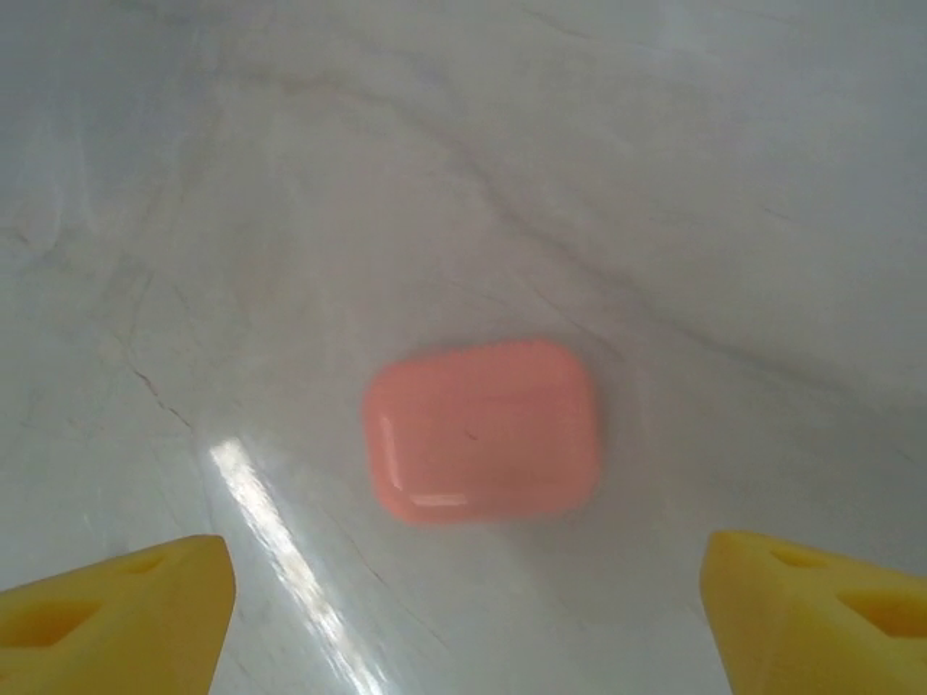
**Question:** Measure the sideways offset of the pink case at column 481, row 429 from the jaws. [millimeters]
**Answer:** 4 millimeters to the right

